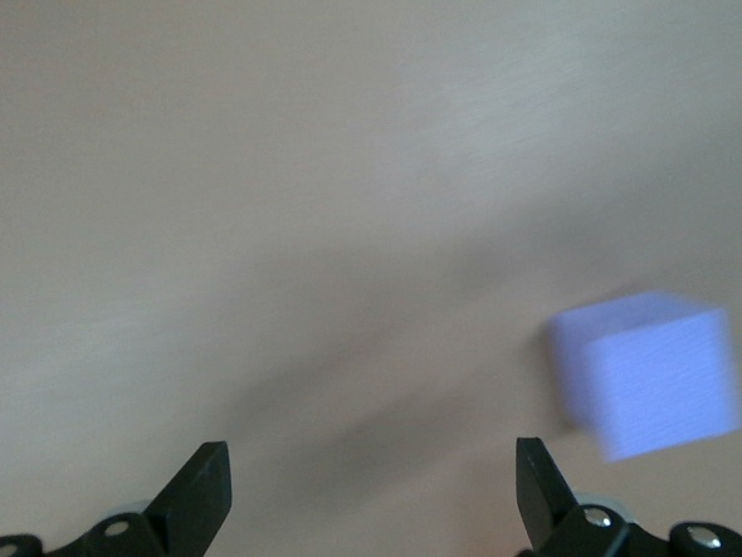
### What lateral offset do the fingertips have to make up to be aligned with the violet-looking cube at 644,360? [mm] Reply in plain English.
The lateral offset of the violet-looking cube at 644,360 from the gripper fingertips is 123 mm to the right.

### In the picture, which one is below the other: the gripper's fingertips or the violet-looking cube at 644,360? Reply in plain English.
The gripper's fingertips appear below the violet-looking cube at 644,360 in the picture.

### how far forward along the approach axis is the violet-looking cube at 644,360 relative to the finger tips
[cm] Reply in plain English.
Ignoring sideways offset, the violet-looking cube at 644,360 is ahead of the fingertips along the approach axis by 6.2 cm.

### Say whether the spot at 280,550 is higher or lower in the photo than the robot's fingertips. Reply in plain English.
The spot at 280,550 is lower in the photo.

